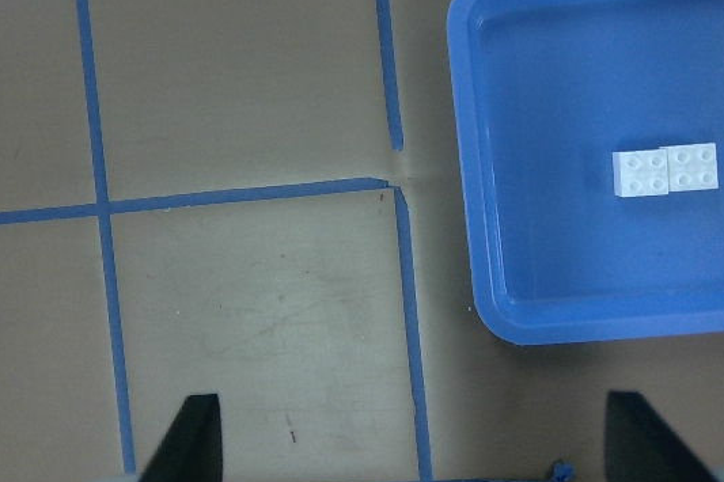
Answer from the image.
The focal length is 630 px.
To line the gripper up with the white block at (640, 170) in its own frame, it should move 6.9 in to the right and 1.1 in up.
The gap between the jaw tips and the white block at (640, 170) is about 13.2 in.
